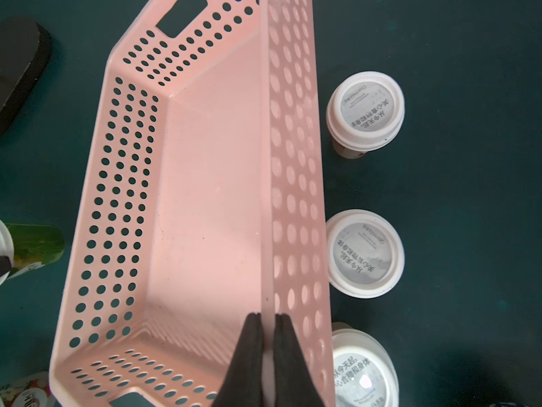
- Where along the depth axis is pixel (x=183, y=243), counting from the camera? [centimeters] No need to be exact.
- Maybe 24 cm.
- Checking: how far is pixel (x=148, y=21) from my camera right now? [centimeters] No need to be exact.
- It's about 22 cm away.
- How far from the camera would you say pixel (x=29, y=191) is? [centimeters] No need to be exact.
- 35 cm or so.
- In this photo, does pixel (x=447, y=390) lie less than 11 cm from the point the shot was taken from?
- No.
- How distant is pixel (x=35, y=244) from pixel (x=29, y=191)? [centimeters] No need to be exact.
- That's roughly 18 cm.
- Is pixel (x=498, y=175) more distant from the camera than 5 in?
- Yes.
